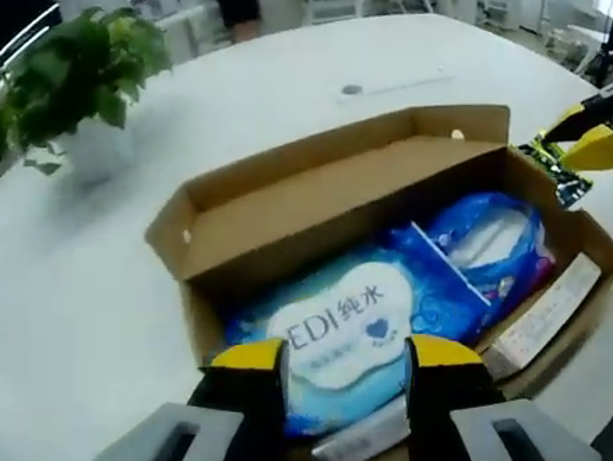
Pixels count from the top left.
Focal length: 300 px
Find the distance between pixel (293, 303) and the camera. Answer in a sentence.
The camera is 21.6 cm from pixel (293, 303).
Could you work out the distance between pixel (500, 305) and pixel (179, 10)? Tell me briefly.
Roughly 555.3 cm in a straight line.
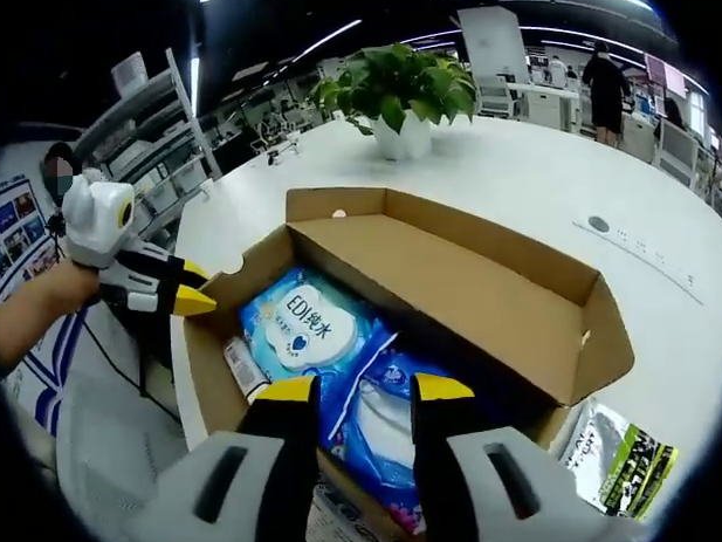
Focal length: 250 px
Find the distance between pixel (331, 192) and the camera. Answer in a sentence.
The camera is 29.4 cm from pixel (331, 192).
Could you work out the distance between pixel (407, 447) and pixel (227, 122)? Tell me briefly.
Roughly 703.3 cm in a straight line.
